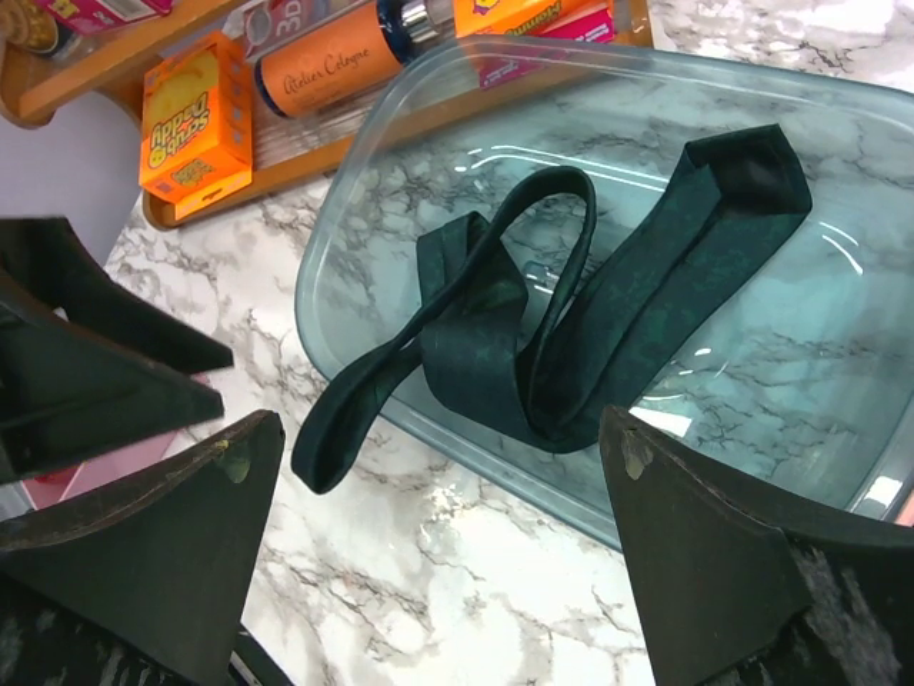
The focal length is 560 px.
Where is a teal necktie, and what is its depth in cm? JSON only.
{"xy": [734, 200], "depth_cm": 33.7}
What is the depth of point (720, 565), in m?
0.08
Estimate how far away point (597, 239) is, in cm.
38.5
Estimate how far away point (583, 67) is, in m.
0.38
